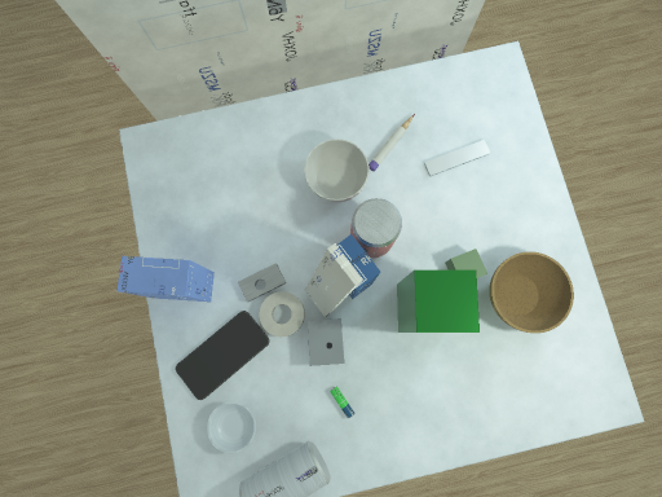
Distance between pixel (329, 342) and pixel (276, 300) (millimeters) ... 109
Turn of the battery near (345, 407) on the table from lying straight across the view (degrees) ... 55
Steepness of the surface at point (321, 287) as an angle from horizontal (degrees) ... 76
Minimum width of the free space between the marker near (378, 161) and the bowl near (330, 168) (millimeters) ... 13
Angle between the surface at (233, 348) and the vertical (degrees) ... 90
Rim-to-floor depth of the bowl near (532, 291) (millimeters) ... 58
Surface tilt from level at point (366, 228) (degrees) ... 0
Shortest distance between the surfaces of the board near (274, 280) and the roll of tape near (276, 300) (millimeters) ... 8
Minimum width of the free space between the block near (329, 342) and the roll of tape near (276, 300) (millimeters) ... 8
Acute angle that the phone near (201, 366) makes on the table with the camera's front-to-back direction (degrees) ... 54
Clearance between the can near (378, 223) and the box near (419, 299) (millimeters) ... 52
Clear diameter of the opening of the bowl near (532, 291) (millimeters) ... 116
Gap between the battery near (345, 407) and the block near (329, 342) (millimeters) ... 36
